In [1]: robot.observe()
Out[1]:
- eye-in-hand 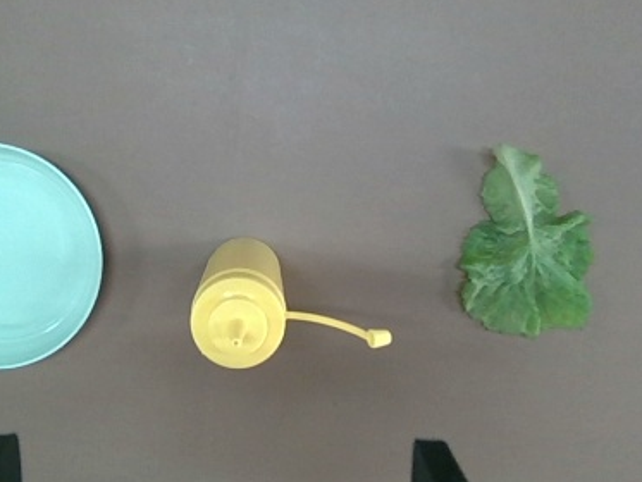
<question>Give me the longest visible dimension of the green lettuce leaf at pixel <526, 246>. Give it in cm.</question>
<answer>16 centimetres</answer>
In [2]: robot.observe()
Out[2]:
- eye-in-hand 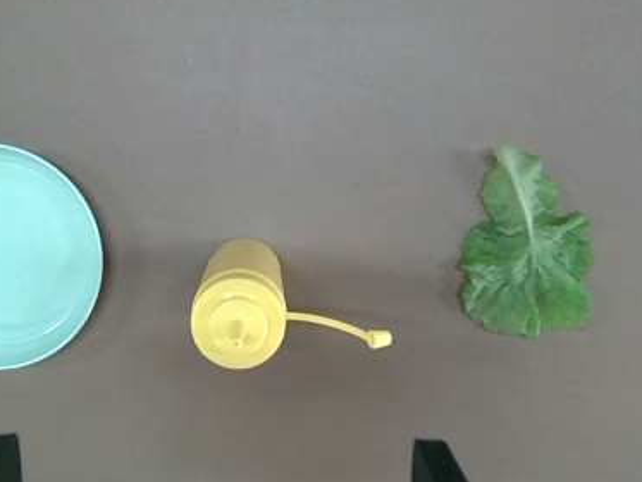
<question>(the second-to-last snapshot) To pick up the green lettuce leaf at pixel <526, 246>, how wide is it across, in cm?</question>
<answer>11 centimetres</answer>
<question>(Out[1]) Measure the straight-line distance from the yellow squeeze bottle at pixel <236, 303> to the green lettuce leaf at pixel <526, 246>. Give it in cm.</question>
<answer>28 centimetres</answer>
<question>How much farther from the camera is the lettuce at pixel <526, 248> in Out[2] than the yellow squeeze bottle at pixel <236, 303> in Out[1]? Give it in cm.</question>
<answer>15 centimetres</answer>
